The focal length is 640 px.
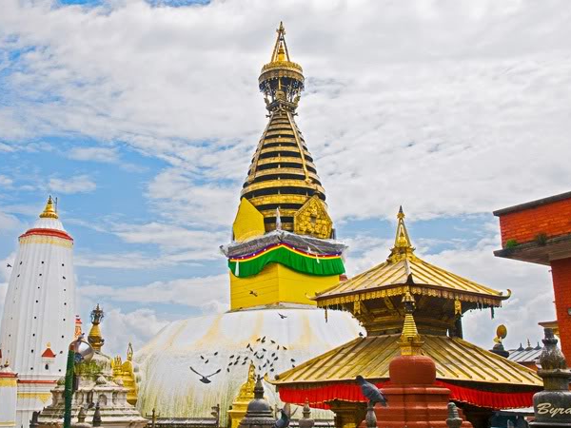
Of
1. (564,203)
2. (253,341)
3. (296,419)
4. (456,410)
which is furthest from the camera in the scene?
(253,341)

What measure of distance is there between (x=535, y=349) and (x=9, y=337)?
84.6 ft

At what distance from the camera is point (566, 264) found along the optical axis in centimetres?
1359

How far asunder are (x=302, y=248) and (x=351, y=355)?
2183 cm

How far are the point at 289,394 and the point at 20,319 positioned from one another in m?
26.3

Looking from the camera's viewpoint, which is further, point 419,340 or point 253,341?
point 253,341

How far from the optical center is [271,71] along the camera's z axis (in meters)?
38.4

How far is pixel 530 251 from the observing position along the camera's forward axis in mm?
13734

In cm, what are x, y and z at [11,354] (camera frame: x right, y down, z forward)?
(-1420, 728, 3326)

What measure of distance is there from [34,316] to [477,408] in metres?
28.1

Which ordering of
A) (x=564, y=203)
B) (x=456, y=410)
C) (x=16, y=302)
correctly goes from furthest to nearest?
(x=16, y=302)
(x=564, y=203)
(x=456, y=410)

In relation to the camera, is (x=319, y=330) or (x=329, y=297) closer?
(x=329, y=297)

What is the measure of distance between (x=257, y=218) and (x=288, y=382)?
23299mm

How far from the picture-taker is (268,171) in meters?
35.7

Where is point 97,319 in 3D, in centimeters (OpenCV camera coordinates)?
(-641, 359, 2189)

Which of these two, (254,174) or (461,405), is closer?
(461,405)

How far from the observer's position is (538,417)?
5.85 meters

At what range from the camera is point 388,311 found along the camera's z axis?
38.0 ft

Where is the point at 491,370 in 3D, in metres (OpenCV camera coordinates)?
(3.38, 2.57, 10.61)

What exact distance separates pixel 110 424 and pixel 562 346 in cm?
1170

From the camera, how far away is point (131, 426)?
18175mm

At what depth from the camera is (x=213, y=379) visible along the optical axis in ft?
86.9

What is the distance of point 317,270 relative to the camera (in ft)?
110
